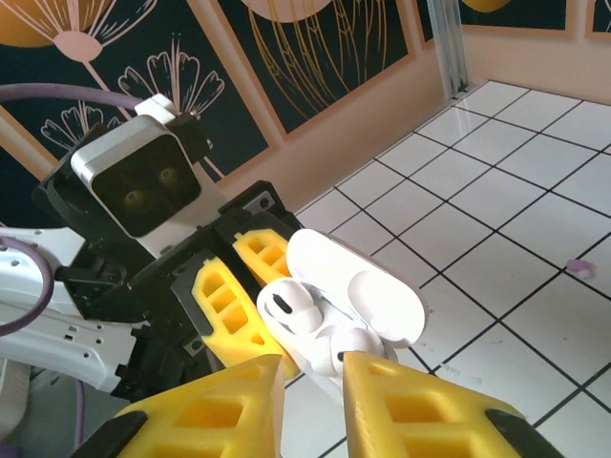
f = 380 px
Q: How far away along the pointing direction is the earbuds seen at [291, 309] from the gripper fingertips in m? Just the number.
A: 0.035
Q: How should I move, left or right, to get my gripper in line with the open lid seen at [358, 277]?
A: right
Q: teleop check: sideways distance from claw to the earbuds seen at [291, 309] in m? Just the number. Count right as positive.
A: -0.007
Q: if the hand moves 0.07 meters straight ahead, does it still fall short of the open lid seen at [358, 277]
Reply YES or NO.
A: NO
